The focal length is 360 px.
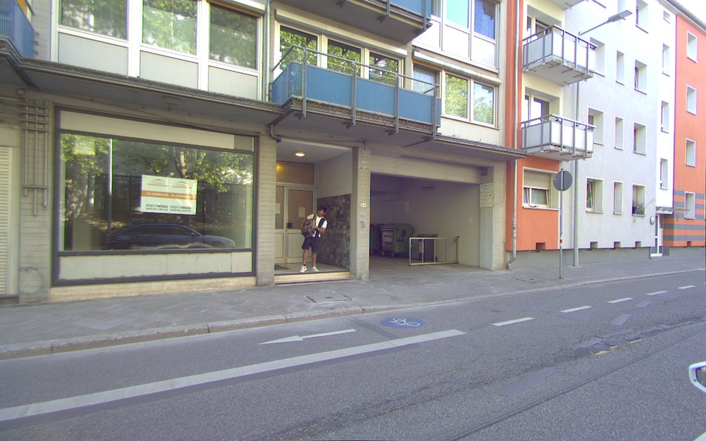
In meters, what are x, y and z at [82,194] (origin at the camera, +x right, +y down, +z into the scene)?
(-8.11, -0.81, 10.76)

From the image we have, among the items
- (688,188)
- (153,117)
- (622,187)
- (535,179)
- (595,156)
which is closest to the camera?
(153,117)

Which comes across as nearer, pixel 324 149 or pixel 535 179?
pixel 324 149

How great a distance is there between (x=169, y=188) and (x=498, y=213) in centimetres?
994

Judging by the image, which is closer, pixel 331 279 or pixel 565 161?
pixel 331 279

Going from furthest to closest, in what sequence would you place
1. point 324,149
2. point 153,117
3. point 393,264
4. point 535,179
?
point 535,179, point 393,264, point 324,149, point 153,117

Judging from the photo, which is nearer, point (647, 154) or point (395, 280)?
point (395, 280)

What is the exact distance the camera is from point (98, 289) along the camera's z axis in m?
6.73

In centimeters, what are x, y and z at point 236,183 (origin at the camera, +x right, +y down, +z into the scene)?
(-305, -98, 931)

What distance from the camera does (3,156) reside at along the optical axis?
6.09m

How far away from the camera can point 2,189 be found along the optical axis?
6079 mm

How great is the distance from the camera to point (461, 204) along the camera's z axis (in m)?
13.4

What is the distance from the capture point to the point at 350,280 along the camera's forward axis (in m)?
8.98

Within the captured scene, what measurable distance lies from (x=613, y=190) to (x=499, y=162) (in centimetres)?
770

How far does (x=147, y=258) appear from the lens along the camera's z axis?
7.20 m

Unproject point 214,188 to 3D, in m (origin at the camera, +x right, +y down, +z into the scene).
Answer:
(-4.94, -1.16, 12.68)

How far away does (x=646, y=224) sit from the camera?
17.4 m

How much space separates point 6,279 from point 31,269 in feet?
1.27

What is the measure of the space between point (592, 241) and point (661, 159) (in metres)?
7.76

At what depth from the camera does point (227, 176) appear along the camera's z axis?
1086 centimetres

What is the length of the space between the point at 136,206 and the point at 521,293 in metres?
8.44

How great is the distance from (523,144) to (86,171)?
45.4 feet

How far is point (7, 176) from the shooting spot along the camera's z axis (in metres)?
6.11
